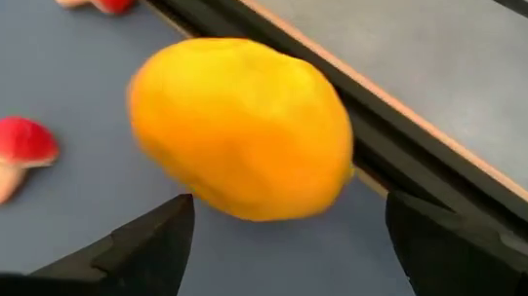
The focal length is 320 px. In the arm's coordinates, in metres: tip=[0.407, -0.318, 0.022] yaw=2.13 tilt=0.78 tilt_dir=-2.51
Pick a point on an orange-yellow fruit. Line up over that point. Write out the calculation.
Orange-yellow fruit: pixel (240, 128)
Going straight down, the gripper lands at: (285, 209)
Offset right in the picture ≈ -0.013 m
Offset up in the picture ≈ 0.012 m
Picture right, in the arm's axes = (cos(yaw), sin(yaw)) = (cos(2.13), sin(2.13)) = (-0.531, 0.848)
Picture up, in the arm's axes = (-sin(yaw), cos(yaw)) = (-0.848, -0.531)
Move = offset right · picture right + offset up · picture up = -0.013 · (-0.531, 0.848) + 0.012 · (-0.848, -0.531) = (-0.003, -0.017) m
Target = tip + move = (0.407, -0.318) + (-0.003, -0.017) = (0.404, -0.335) m
Length of the move = √((-0.003)² + (-0.017)²) = 0.017 m
Already lined up (within 0.02 m)? 0.017 < 0.02, so yes
